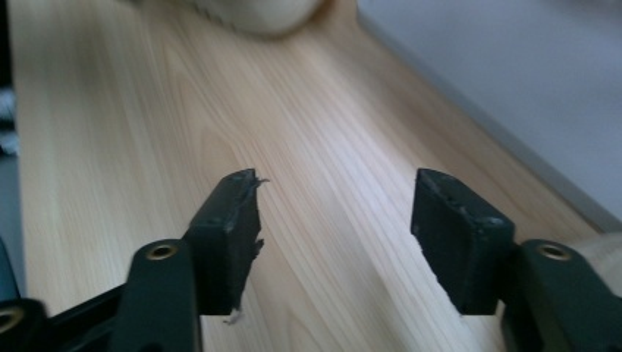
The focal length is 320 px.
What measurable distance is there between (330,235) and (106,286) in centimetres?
12.5

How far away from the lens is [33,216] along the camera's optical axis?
200 millimetres

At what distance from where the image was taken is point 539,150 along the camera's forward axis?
0.536ft

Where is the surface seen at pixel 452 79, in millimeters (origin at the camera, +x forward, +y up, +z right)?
(191, 58, 85)

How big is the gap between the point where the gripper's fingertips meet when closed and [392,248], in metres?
0.065

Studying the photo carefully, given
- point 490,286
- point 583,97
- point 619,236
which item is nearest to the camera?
point 490,286

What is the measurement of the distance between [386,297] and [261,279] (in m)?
0.062

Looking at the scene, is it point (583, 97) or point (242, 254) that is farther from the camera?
point (583, 97)

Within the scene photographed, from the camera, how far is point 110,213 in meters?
0.192

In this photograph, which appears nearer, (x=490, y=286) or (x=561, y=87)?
(x=490, y=286)

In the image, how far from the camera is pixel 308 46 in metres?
0.233

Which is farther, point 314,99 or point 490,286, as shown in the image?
point 314,99

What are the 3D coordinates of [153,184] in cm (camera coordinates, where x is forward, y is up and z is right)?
(19.8, -0.5, -9.8)

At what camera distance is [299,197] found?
0.590 feet

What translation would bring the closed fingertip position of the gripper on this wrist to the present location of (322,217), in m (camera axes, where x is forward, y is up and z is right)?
(0.060, -0.016, -0.003)

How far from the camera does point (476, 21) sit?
212 mm

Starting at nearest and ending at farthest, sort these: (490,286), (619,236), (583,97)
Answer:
(490,286) < (619,236) < (583,97)

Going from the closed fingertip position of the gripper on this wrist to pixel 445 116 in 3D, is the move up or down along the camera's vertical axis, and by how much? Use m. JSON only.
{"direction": "up", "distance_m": 0.042}

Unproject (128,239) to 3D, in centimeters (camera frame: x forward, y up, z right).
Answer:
(18.3, -3.7, -10.5)

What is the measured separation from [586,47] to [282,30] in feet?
0.648

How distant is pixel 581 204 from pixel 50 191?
306mm

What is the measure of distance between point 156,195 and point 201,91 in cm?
8.1

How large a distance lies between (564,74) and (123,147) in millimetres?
277

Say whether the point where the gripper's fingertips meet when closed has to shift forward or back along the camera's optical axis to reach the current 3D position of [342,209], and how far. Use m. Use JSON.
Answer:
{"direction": "forward", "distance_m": 0.061}

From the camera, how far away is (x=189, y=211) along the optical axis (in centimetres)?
18.5

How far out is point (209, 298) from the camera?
72mm

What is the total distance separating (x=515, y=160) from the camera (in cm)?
17.3
